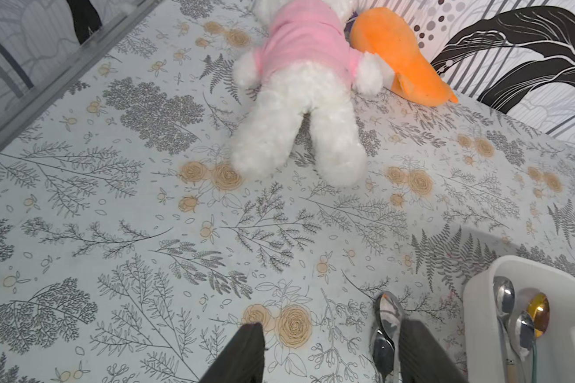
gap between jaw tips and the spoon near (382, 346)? 27.5 cm
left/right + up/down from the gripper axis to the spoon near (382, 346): 6.0 cm right, then 22.5 cm down
